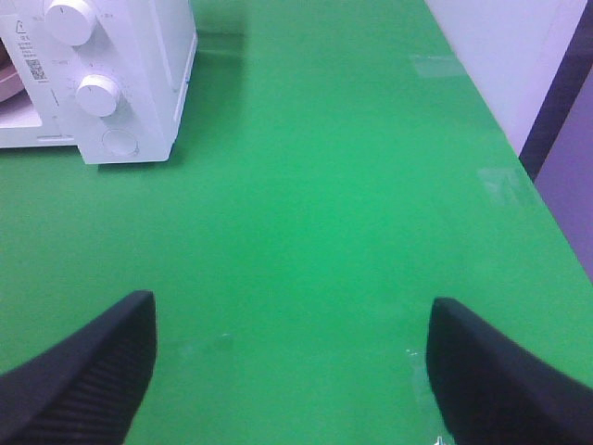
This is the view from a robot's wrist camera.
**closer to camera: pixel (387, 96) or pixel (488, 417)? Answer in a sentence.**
It's pixel (488, 417).

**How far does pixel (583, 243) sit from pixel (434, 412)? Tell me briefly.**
About 1054 mm apart.

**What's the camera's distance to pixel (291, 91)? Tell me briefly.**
About 643 mm from the camera.

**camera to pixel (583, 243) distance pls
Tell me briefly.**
Depth: 1189 mm.

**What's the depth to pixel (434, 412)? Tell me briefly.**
Maybe 343 mm.

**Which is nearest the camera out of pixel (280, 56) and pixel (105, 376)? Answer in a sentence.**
That's pixel (105, 376).

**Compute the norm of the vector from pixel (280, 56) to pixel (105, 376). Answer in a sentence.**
I get 674 mm.

